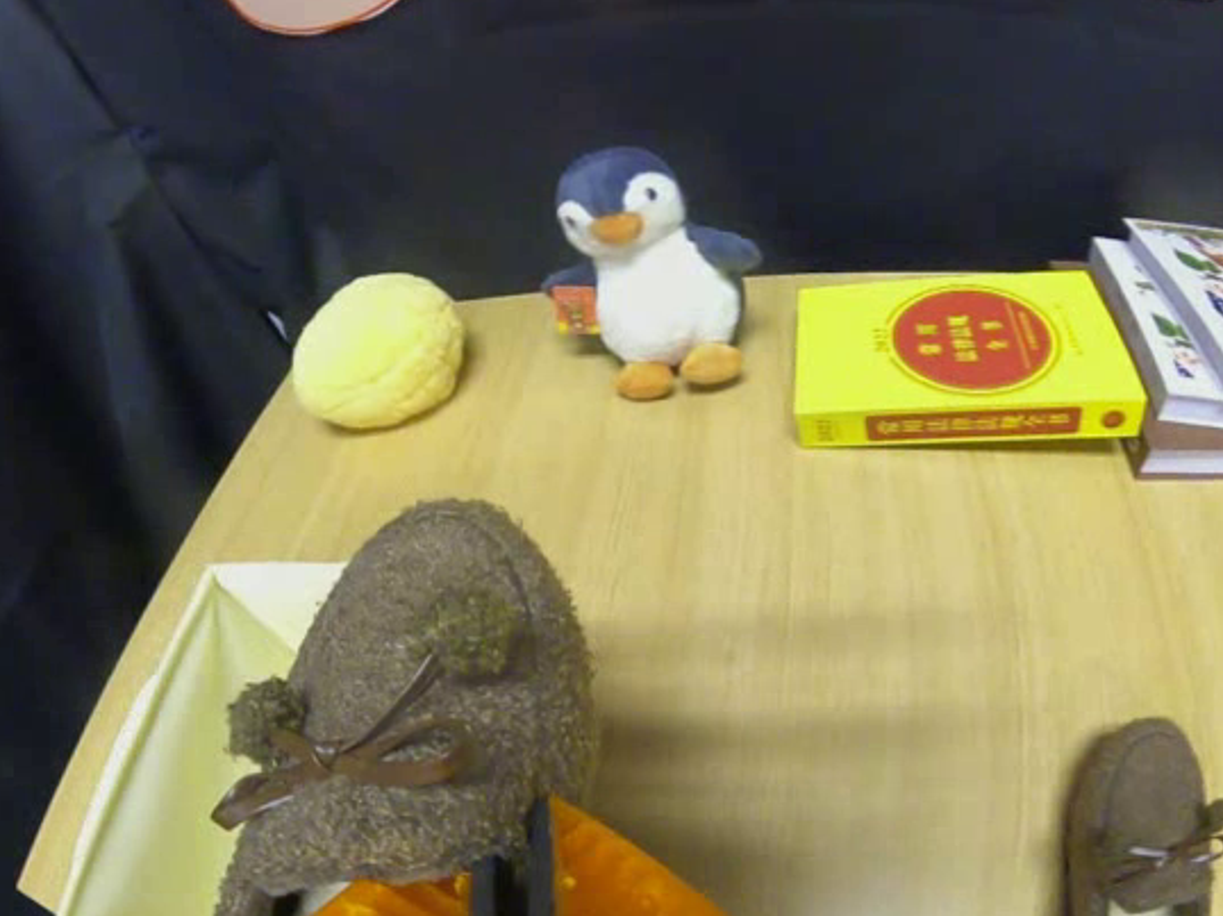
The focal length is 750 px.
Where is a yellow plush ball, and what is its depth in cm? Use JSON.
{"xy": [378, 351], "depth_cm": 63.6}
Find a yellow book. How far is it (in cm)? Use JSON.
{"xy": [962, 357], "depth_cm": 47.6}
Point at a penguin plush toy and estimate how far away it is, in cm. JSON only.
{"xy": [651, 271], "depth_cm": 56.9}
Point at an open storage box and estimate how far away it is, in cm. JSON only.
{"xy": [169, 771], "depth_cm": 34.7}
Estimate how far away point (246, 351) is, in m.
1.11
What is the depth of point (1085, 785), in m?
0.29
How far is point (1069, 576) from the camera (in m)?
0.39
